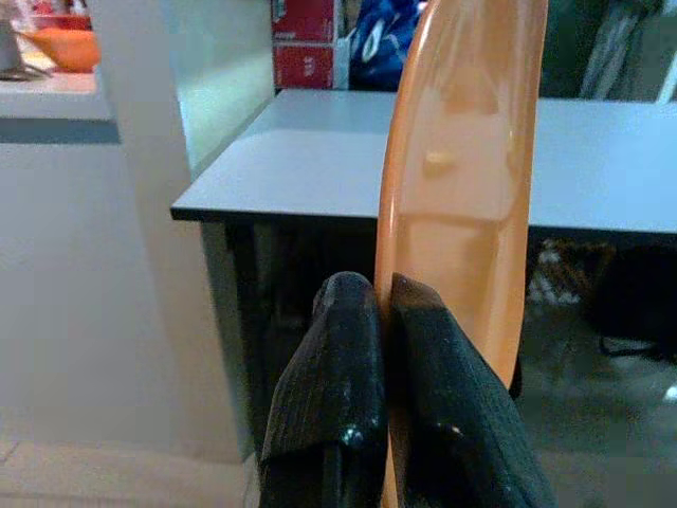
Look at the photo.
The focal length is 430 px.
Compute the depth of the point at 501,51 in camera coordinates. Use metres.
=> 0.157 m.
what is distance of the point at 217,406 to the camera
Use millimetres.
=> 829 mm.
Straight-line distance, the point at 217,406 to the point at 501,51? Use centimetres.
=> 82.3 cm.
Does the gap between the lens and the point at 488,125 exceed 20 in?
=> No.
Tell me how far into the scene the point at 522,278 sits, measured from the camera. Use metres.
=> 0.215 m.
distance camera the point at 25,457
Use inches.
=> 35.6 in.
